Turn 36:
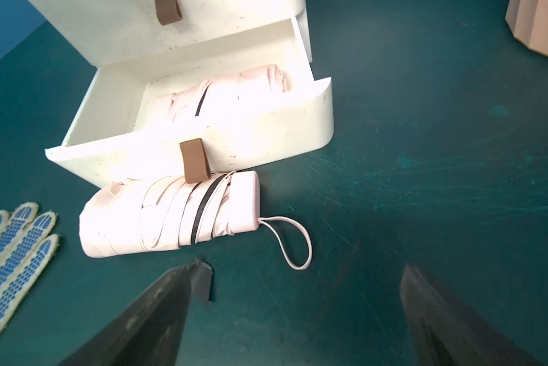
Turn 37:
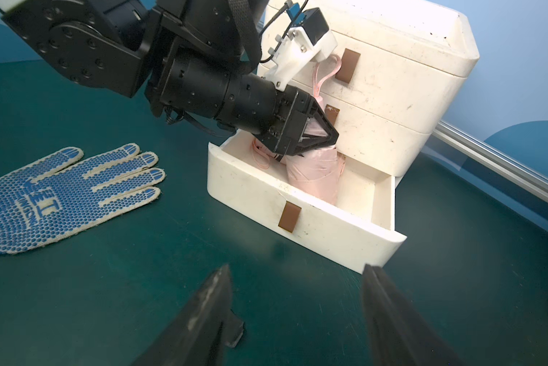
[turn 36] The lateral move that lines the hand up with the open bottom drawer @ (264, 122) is 0.027 m to the left.
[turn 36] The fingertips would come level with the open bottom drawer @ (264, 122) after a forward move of 0.153 m.
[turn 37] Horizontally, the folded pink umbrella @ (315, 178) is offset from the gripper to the right.
